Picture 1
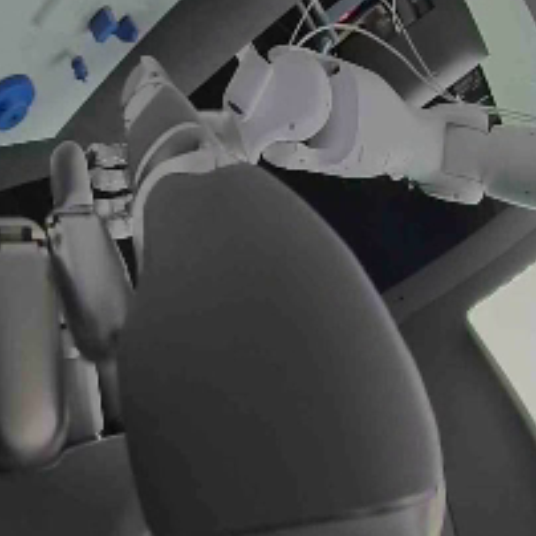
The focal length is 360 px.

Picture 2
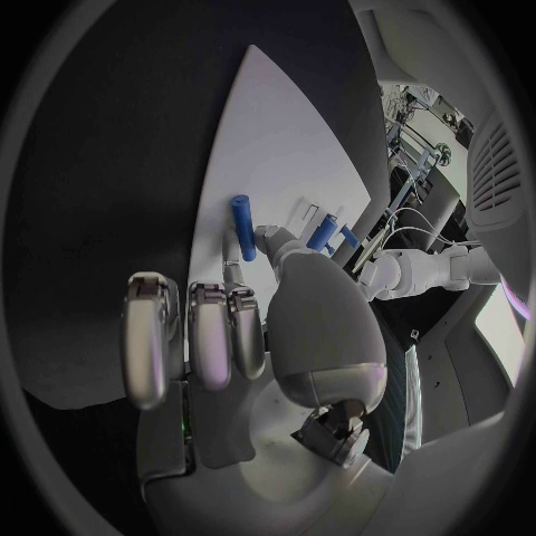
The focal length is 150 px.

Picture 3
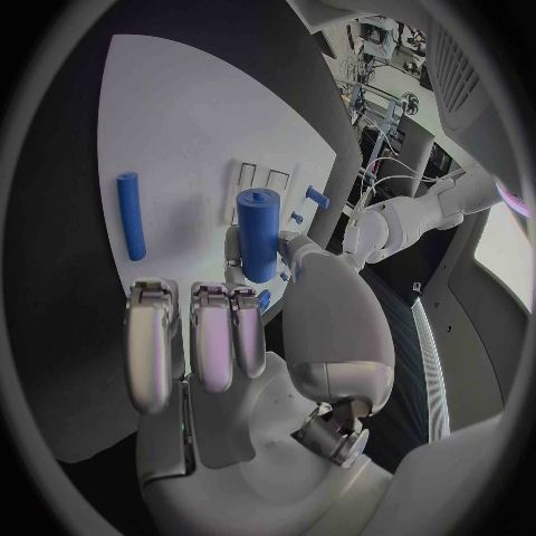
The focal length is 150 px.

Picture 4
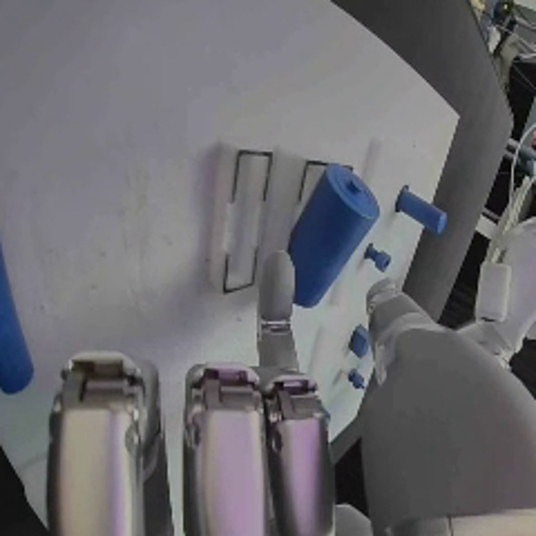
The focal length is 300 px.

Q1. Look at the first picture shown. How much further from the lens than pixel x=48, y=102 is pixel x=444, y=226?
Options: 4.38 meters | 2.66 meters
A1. 2.66 meters

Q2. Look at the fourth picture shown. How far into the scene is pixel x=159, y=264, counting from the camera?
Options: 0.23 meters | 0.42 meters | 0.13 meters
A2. 0.13 meters

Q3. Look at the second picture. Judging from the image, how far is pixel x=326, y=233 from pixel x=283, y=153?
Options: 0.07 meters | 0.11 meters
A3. 0.11 meters

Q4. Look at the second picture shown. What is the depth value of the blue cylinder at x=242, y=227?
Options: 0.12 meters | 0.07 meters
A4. 0.12 meters

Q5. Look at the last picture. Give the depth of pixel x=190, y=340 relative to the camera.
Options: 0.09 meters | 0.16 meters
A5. 0.16 meters

